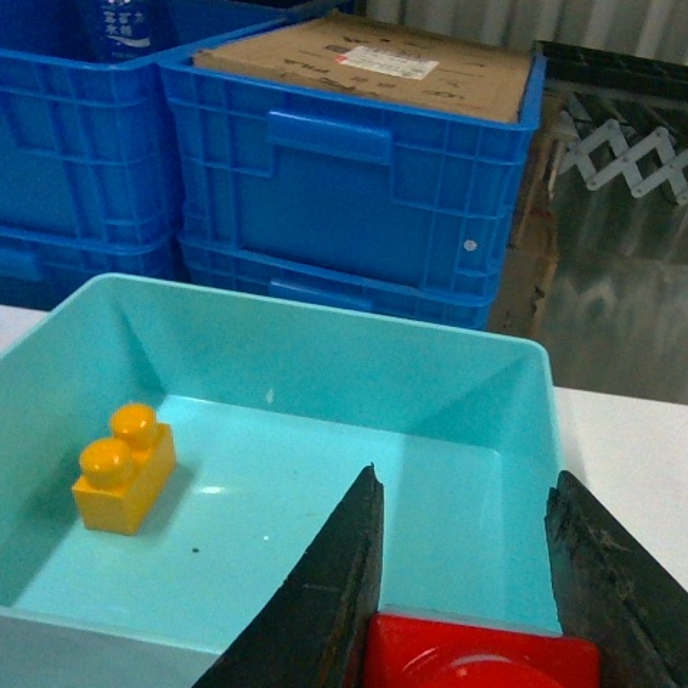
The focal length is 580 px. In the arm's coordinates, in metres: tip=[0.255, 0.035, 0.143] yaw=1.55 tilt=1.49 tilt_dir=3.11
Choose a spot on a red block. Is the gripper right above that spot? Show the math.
Red block: at (482, 662)
Spot straight below the gripper: (430, 620)
Gap right in the picture ≈ 0.000 m
Gap up in the picture ≈ -0.035 m
Picture right, in the arm's axes = (cos(yaw), sin(yaw)) = (cos(1.55), sin(1.55)) = (0.021, 1.000)
Picture up, in the arm's axes = (-sin(yaw), cos(yaw)) = (-1.000, 0.021)
Move = gap right × picture right + gap up × picture up = 0.000 × (0.021, 1.000) + (-0.035) × (-1.000, 0.021) = (0.035, -0.001) m
New position = tip + move = (0.255, 0.035) + (0.035, -0.001) = (0.290, 0.034) m
Length of the move = √(0.035² + (-0.001)²) = 0.035 m
Lined up (within 0.02 m)? 0.035 ≥ 0.02, so no
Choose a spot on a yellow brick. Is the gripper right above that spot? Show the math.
Yellow brick: at (122, 466)
Spot straight below the gripper: (430, 620)
Gap right in the picture ≈ -0.153 m
Gap up in the picture ≈ 0.154 m
Picture right, in the arm's axes = (cos(yaw), sin(yaw)) = (cos(1.55), sin(1.55)) = (0.021, 1.000)
Picture up, in the arm's axes = (-sin(yaw), cos(yaw)) = (-1.000, 0.021)
Move = gap right × picture right + gap up × picture up = -0.153 × (0.021, 1.000) + 0.154 × (-1.000, 0.021) = (-0.157, -0.150) m
New position = tip + move = (0.255, 0.035) + (-0.157, -0.150) = (0.098, -0.115) m
Length of the move = √((-0.157)² + (-0.150)²) = 0.217 m
Lined up (within 0.02 m)? 0.217 ≥ 0.02, so no
